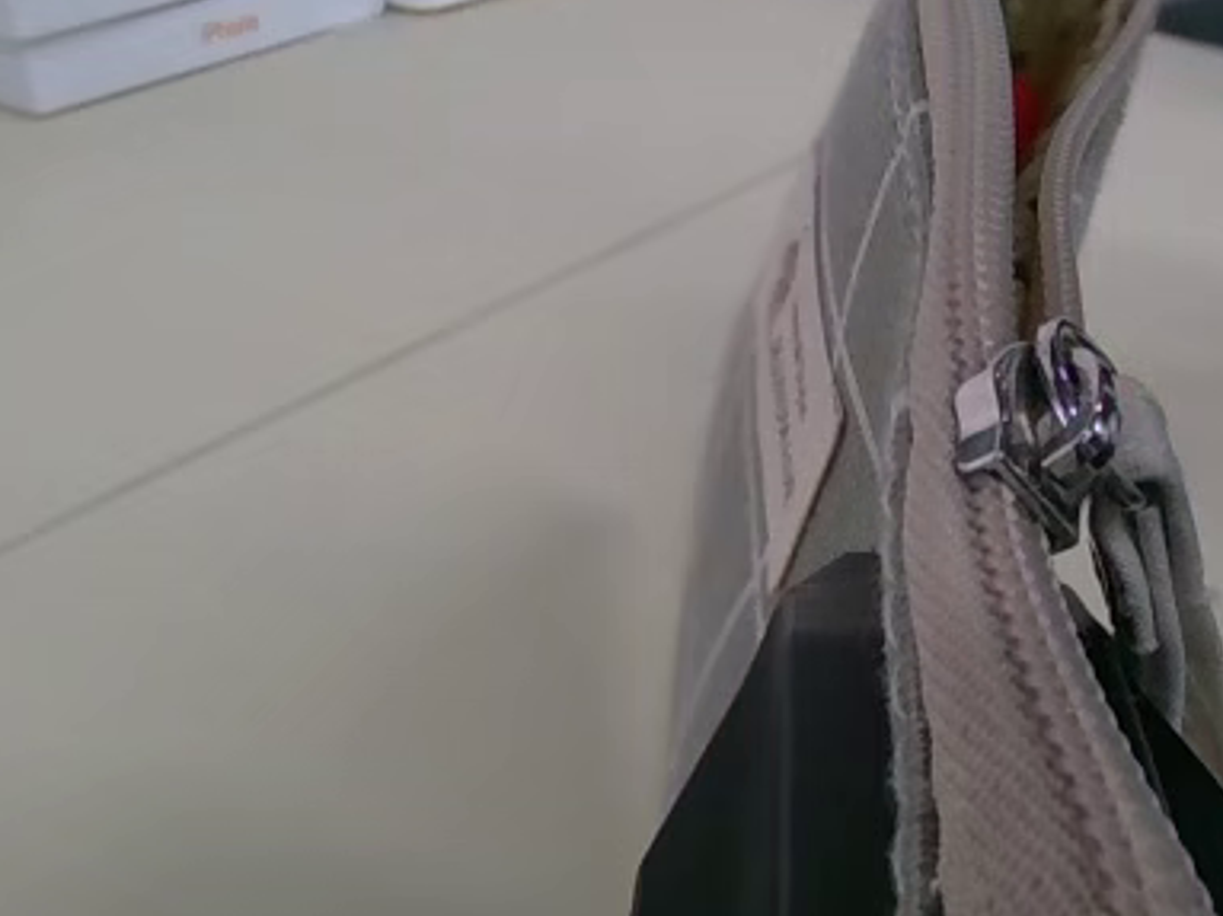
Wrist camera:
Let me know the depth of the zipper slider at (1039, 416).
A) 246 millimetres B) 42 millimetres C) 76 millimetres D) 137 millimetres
C)

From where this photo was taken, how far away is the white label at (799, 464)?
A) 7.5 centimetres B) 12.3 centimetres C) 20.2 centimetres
B)

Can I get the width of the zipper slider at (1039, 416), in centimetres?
1.0 centimetres

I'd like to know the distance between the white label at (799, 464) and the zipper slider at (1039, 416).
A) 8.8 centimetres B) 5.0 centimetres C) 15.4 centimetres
B)

